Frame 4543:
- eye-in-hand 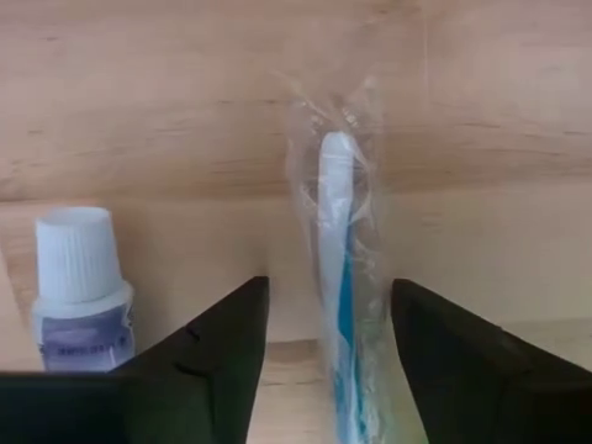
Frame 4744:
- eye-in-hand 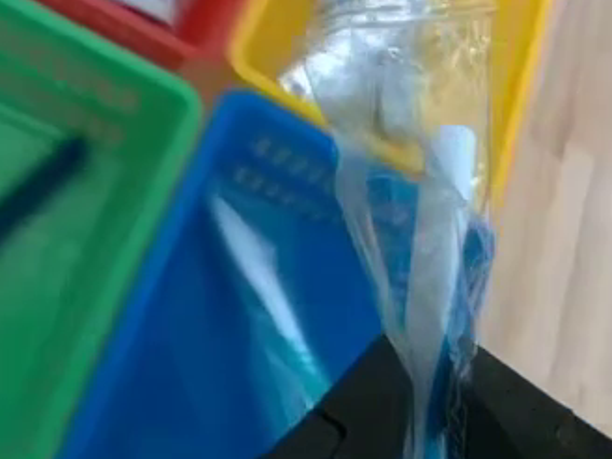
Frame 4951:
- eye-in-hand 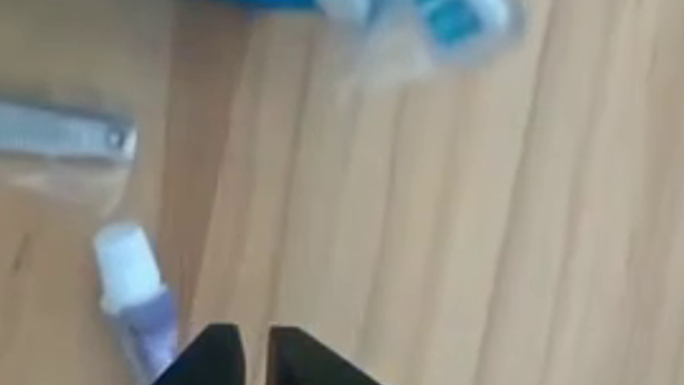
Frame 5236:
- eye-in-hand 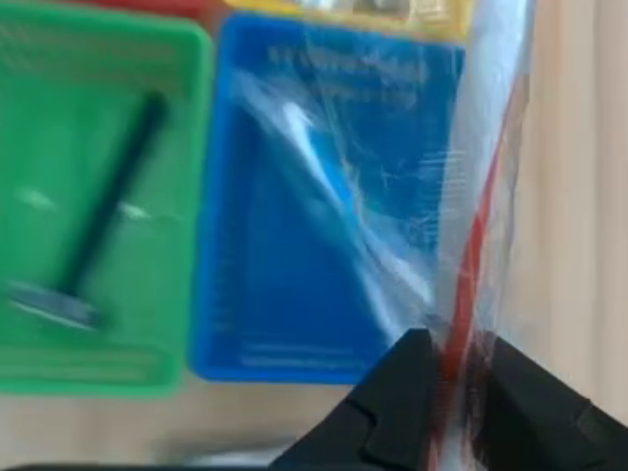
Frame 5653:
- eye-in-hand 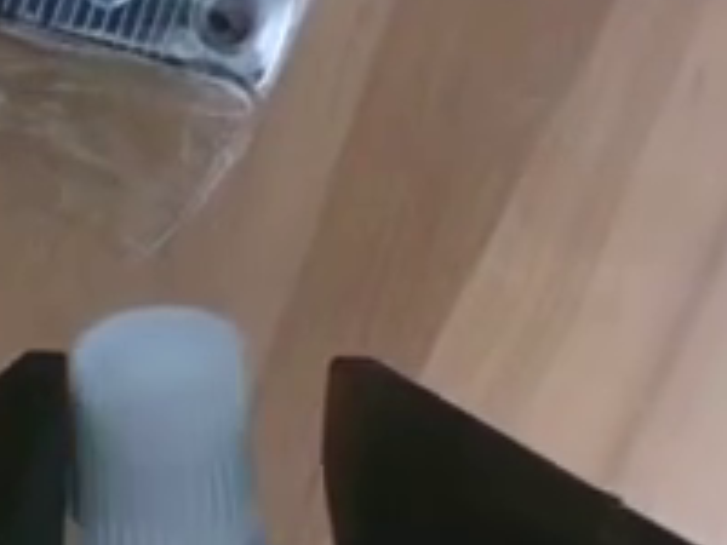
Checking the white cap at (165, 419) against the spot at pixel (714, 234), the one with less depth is the white cap at (165, 419).
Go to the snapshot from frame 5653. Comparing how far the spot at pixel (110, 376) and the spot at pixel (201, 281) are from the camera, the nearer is the spot at pixel (110, 376).
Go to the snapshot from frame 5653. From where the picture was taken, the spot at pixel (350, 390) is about 102 mm away.
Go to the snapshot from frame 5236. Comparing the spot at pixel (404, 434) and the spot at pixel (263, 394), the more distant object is the spot at pixel (263, 394).
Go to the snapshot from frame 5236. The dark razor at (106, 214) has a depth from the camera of 288 mm.
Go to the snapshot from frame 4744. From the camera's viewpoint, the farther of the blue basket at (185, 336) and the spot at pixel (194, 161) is the blue basket at (185, 336).
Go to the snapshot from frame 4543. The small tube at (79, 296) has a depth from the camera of 86 mm.
